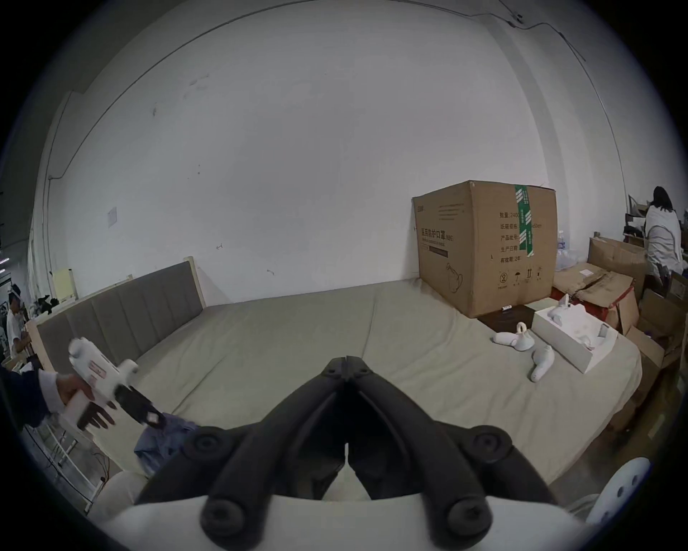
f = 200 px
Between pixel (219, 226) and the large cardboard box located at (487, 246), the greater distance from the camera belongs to pixel (219, 226).
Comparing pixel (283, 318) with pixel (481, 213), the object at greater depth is pixel (283, 318).
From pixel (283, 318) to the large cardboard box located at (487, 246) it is 90.0 centimetres.
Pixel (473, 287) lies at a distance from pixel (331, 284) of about 82.6 centimetres.
